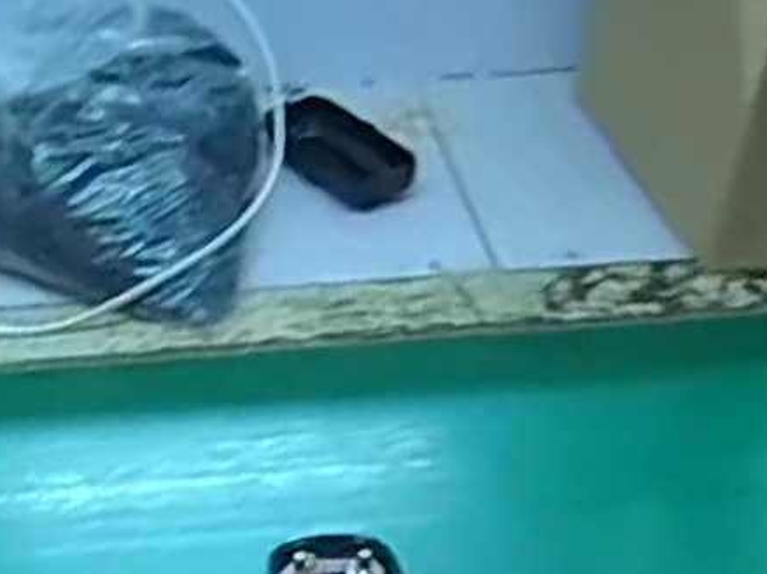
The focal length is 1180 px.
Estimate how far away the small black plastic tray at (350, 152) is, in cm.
73.6
